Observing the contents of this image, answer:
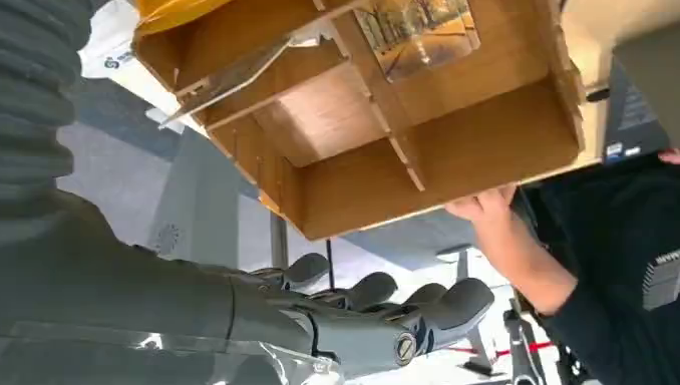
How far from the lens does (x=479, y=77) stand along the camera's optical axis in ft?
0.880

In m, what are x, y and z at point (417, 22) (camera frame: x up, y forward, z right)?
(0.097, 0.245, 0.044)

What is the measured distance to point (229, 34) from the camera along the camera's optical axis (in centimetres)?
23.6

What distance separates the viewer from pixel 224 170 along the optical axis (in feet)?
4.813

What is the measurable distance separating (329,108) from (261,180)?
0.219 ft

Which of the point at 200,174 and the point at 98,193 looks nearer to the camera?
the point at 200,174

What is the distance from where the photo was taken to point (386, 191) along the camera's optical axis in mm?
292

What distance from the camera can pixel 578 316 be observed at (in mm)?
579

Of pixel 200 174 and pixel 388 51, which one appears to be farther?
pixel 200 174

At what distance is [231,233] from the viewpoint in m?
1.408

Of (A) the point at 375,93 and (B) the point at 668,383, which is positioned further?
(B) the point at 668,383

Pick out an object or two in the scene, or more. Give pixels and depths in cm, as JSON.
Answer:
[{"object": "card", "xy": [417, 20], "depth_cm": 24.4}]

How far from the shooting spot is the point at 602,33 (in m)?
0.335

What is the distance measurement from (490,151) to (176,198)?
1.240m

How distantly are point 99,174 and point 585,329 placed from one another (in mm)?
1932

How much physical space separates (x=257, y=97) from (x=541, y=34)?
167mm

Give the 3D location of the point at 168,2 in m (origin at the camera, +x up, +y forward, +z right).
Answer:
(0.096, 0.221, -0.086)

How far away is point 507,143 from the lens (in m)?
0.262
